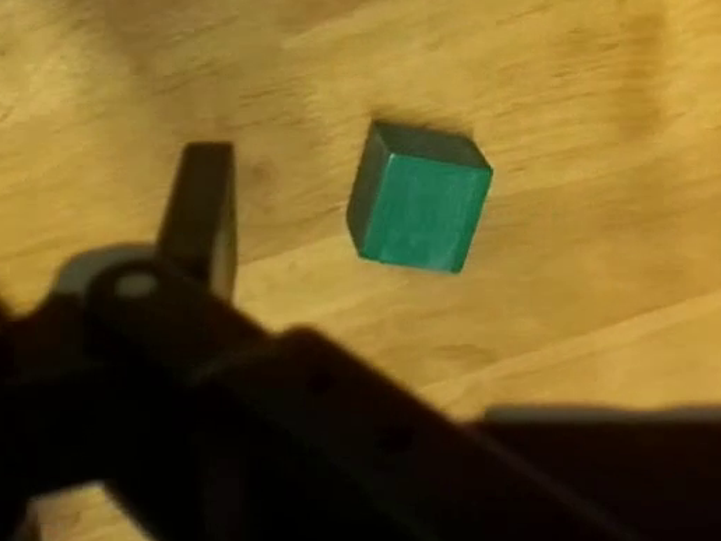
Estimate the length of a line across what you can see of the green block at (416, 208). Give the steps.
Real span ≈ 4.9 cm
Edges: (403, 266), (435, 127)
Span in pixels = √((435 - 403)² + (266 - 127)²) = 143 px
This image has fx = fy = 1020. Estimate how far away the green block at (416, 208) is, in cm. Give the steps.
Distance = focal length · real span / span in pixels = 1020 · 4.9 / 143 = 35.0 cm
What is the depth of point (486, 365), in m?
0.40
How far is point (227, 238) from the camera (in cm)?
14.4
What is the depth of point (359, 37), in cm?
34.4
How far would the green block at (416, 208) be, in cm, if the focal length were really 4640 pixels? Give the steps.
Distance = focal length · real span / span in pixels = 4640 · 4.9 / 143 = 159.0 cm
